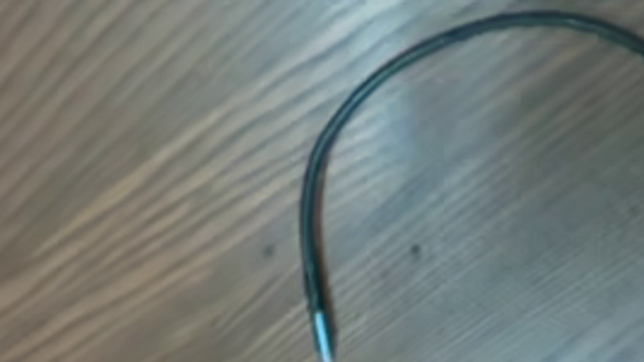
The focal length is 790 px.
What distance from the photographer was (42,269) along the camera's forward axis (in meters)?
0.365

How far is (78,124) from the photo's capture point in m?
0.343

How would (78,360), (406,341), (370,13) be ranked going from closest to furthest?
(370,13), (406,341), (78,360)

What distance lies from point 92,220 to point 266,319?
0.088 metres

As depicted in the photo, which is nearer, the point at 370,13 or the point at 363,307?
the point at 370,13

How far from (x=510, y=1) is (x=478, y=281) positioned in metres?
0.113

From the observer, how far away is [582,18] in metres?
0.284

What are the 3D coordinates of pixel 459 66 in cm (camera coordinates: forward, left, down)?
(30.0, -5.4, -4.5)

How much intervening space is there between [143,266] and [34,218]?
0.055m

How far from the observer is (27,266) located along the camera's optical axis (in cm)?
36.7

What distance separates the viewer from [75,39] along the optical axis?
1.094 feet

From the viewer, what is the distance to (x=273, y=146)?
0.325 metres

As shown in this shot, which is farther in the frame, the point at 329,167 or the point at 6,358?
the point at 6,358

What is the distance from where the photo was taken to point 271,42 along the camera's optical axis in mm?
315

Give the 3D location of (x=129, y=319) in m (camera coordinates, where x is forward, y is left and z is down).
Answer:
(0.361, 0.086, 0.062)

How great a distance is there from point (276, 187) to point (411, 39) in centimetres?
8.3

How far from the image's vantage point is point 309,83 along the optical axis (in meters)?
0.315

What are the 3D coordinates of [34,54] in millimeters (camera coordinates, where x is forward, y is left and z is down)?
(339, 123, -55)

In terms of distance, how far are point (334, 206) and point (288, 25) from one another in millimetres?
76

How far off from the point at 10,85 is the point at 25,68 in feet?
0.036

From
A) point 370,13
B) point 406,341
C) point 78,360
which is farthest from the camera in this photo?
point 78,360

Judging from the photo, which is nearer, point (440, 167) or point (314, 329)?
point (440, 167)

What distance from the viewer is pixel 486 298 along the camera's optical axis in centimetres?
32.1
